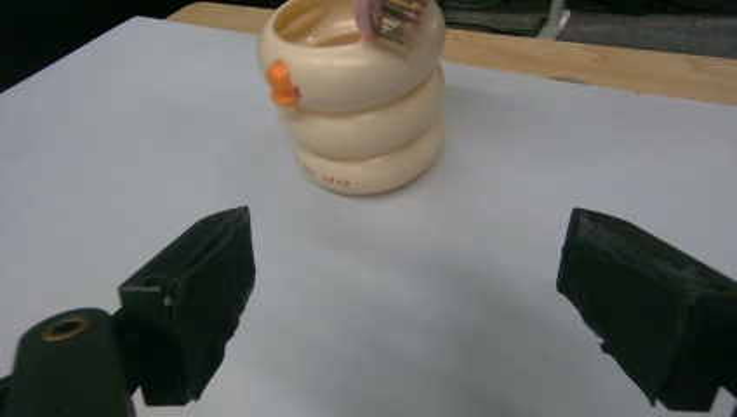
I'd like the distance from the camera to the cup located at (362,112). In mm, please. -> 191 mm
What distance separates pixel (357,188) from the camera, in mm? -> 228 mm
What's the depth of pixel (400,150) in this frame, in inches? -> 8.6 in
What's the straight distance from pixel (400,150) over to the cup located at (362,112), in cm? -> 3.7 cm
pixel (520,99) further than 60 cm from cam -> no
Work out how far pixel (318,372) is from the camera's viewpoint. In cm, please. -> 17.9 cm
